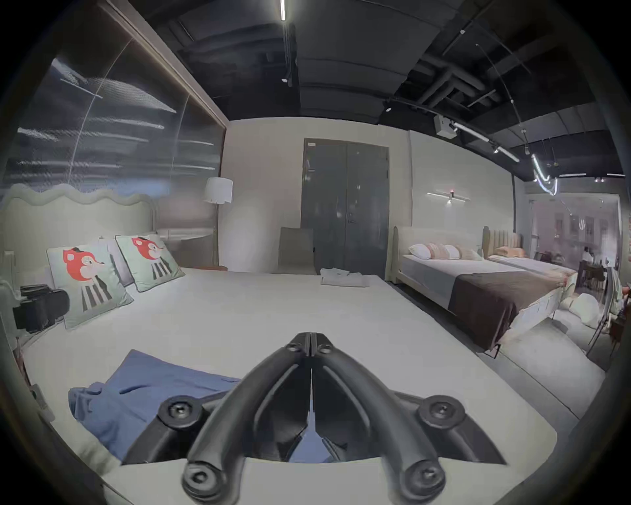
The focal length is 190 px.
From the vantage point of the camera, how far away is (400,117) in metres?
2.694

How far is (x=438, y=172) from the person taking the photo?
2832 millimetres

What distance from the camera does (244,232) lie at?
2.813 m

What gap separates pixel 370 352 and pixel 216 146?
10.869 ft

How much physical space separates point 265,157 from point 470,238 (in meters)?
4.092

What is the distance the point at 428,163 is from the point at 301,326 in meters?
3.609

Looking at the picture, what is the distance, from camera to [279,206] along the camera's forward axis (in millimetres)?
2823

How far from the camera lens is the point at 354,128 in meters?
2.705

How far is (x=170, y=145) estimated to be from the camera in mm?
1399

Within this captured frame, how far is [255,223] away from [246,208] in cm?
28.0

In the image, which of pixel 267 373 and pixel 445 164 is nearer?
pixel 267 373

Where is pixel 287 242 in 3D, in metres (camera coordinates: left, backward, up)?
(0.309, -2.044, 0.119)

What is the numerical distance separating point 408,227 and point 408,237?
0.168 meters

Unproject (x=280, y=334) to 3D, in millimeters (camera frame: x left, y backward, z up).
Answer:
(116, -580, -270)

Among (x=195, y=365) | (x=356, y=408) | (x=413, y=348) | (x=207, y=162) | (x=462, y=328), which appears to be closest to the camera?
(x=356, y=408)

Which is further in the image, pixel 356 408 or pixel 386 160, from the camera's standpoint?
pixel 386 160

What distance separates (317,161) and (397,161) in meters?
1.396

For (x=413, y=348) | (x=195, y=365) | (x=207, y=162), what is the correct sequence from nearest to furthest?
(x=195, y=365), (x=413, y=348), (x=207, y=162)

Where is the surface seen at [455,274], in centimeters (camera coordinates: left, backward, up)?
(-138.8, -150.3, -20.8)

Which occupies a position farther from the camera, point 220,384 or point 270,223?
point 270,223

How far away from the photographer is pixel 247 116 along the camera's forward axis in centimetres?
257.9

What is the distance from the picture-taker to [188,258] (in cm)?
203.6

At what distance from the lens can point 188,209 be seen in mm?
1981
